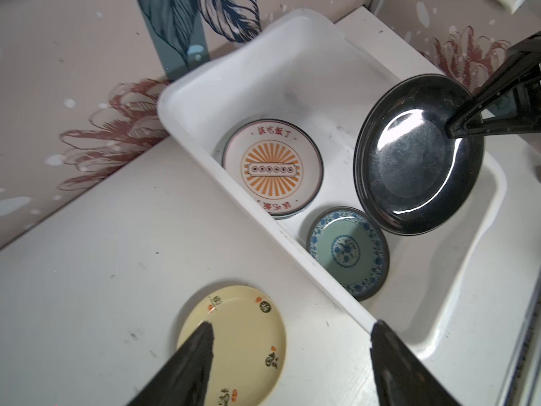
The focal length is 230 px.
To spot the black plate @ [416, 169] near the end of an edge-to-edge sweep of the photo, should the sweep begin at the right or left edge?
left
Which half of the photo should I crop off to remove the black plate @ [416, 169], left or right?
right
